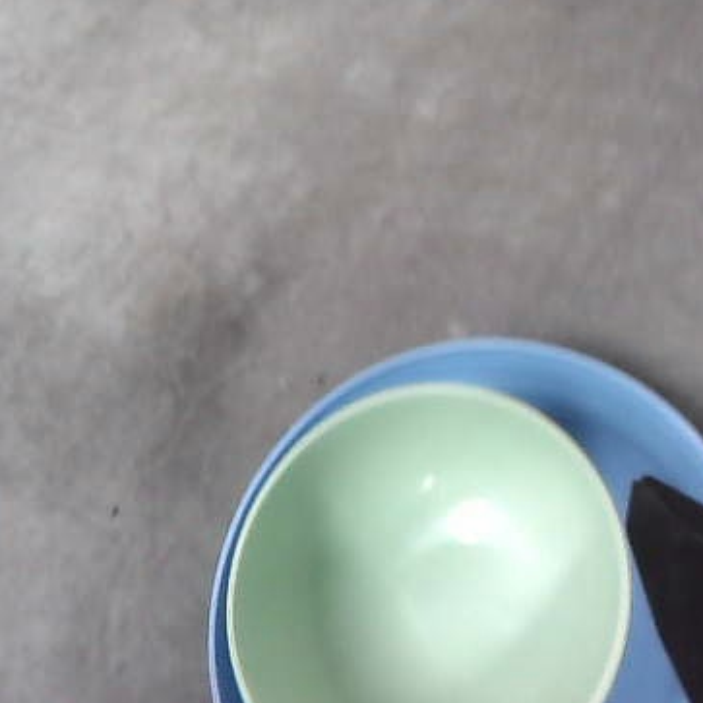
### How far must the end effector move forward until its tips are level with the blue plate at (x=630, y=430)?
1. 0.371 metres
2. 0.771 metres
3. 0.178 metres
3. 0.178 metres

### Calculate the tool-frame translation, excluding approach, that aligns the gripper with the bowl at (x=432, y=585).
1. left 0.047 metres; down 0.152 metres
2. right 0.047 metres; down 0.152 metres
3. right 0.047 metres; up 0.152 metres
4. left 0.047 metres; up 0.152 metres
2. right 0.047 metres; down 0.152 metres

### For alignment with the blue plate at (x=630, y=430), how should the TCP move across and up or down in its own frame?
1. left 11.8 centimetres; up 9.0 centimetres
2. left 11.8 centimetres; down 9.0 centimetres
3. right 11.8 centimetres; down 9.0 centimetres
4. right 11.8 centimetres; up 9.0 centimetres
3. right 11.8 centimetres; down 9.0 centimetres

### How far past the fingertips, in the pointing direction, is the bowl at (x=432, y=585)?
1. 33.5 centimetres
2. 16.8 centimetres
2. 16.8 centimetres

